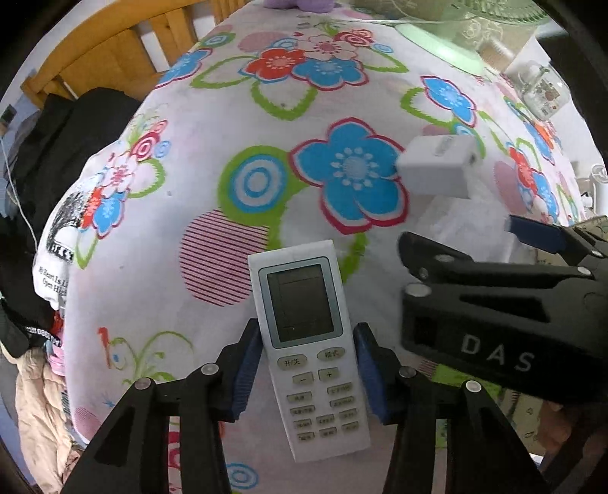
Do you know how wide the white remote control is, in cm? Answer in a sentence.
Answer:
Side to side, the width of the white remote control is about 4.2 cm.
